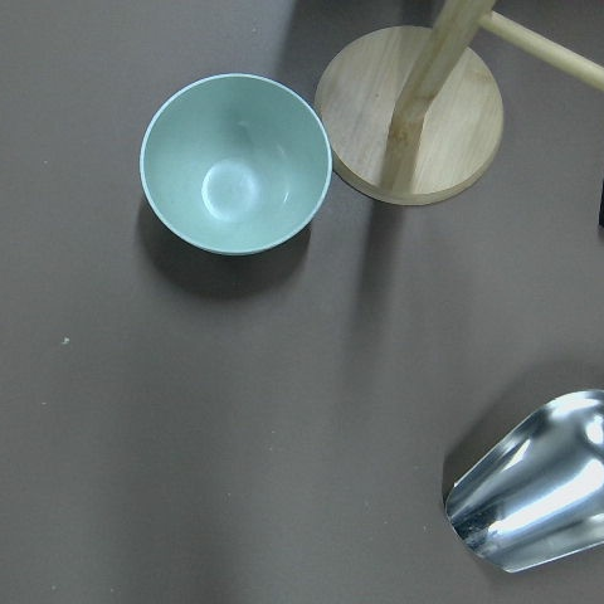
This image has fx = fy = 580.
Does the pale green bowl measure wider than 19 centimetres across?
No.
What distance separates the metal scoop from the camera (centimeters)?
40.1
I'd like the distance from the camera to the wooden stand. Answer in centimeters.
43.1
